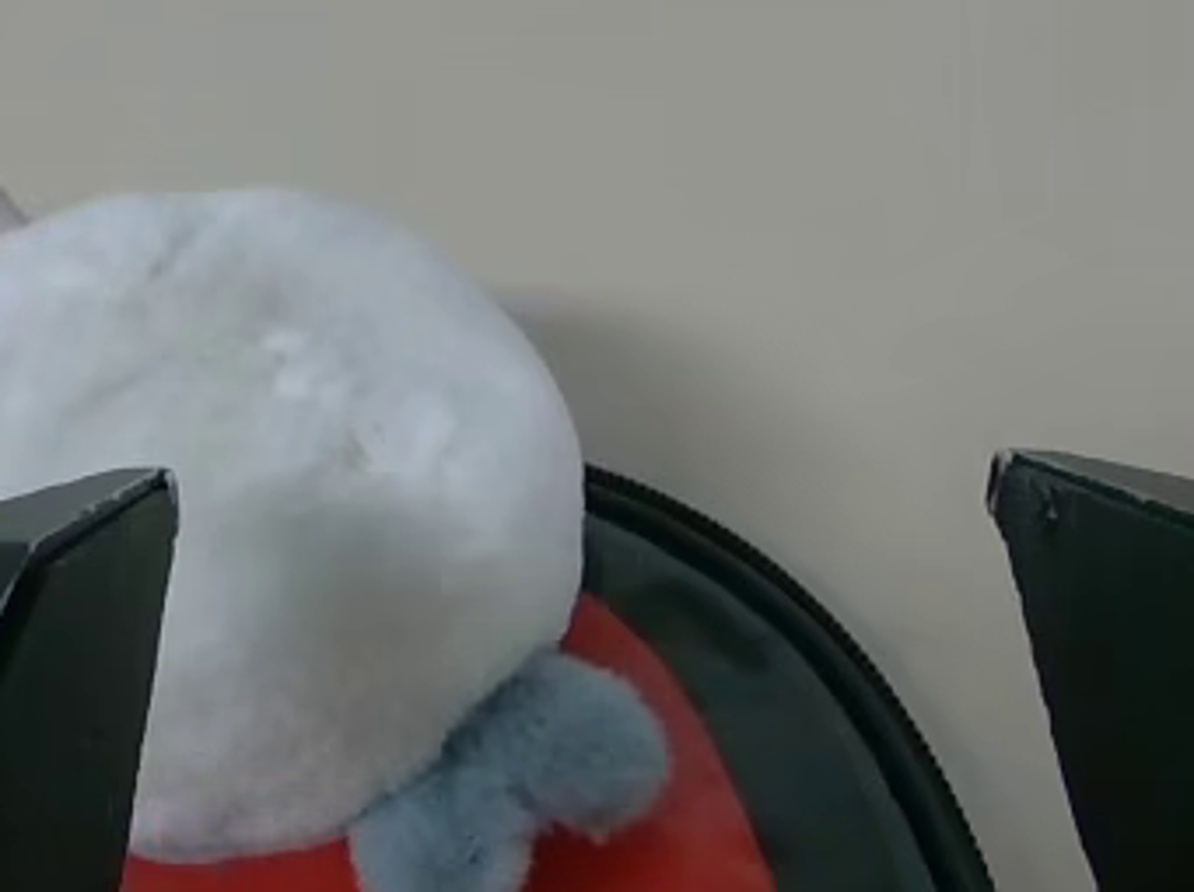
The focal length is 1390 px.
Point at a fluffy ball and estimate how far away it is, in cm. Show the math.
Location: (211, 498)
Edges: (201, 859), (207, 194)
Size in pixels = √((207 − 201)² + (859 − 194)²) = 665 px
True size ≈ 6.8 cm
Depth = focal length × true size ÷ size in pixels = 1390 × 6.8 ÷ 665 = 14.2 cm
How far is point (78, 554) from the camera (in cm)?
8.1
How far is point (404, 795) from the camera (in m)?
0.14
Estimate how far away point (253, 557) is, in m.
0.13
